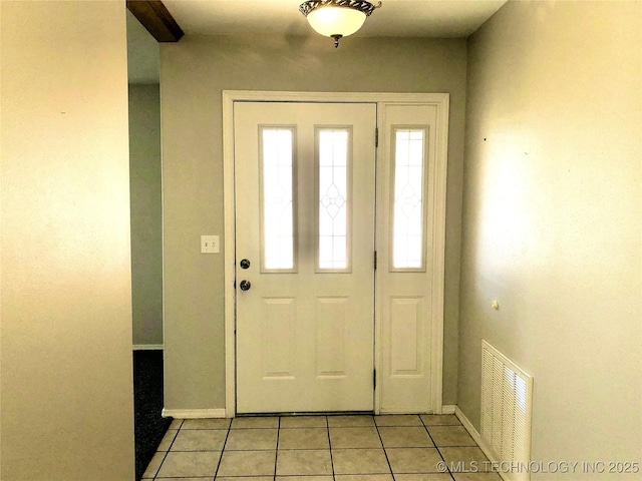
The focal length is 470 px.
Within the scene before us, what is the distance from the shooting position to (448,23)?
2.67 metres

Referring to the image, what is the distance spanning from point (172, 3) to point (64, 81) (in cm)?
143

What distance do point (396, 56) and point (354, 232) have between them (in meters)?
1.13

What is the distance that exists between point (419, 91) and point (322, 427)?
86.0 inches

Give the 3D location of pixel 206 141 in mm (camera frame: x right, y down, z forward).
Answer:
(-710, -611, 2896)

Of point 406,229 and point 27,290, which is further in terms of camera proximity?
point 406,229

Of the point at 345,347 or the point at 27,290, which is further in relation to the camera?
the point at 345,347

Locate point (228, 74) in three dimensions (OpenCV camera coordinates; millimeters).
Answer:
(-570, -1020, 2879)

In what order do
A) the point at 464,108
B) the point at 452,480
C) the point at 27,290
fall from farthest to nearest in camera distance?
the point at 464,108
the point at 452,480
the point at 27,290

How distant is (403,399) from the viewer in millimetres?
3090

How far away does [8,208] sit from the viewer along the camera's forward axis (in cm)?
98

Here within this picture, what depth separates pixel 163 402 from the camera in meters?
3.26

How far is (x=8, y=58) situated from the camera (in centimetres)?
98

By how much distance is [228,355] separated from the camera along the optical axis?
118 inches

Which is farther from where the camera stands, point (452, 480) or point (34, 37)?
point (452, 480)

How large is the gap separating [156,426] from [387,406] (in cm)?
147

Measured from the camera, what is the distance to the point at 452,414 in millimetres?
3084

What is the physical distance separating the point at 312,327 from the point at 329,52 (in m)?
1.73

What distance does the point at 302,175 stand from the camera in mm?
2924

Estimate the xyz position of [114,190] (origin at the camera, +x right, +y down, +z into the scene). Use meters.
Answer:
(-0.66, -0.16, 1.49)

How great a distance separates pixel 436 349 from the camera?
3.06 metres

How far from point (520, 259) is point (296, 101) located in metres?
1.61

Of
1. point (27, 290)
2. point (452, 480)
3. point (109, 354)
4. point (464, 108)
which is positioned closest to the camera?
point (27, 290)
